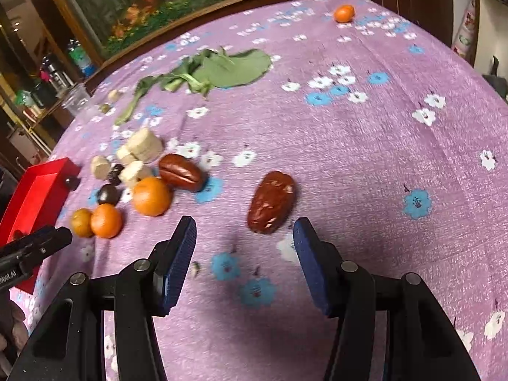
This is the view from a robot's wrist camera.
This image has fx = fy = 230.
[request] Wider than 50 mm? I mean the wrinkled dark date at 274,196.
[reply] no
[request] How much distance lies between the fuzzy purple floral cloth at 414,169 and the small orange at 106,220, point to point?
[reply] About 27 cm, straight-line.
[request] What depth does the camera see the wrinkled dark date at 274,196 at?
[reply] Maybe 14 cm.
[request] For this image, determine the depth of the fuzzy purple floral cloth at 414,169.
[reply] 13 cm.
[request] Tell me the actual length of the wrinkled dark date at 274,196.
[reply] around 4 cm
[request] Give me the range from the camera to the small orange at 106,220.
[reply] Around 18 cm.
